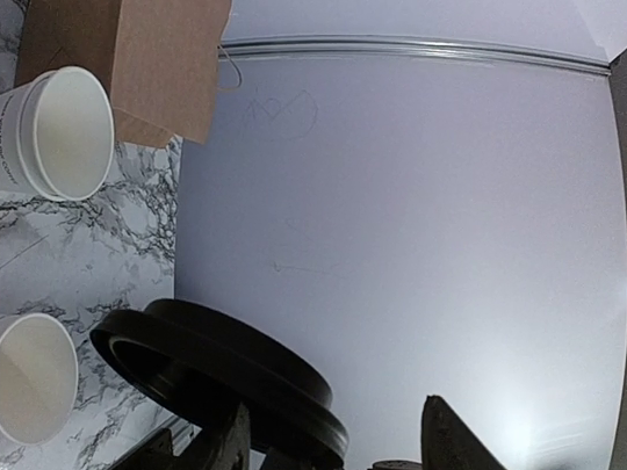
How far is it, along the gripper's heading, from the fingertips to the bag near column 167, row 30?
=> about 35.5 cm
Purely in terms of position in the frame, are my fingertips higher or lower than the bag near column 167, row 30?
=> lower
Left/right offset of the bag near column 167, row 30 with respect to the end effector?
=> 17.9 cm left
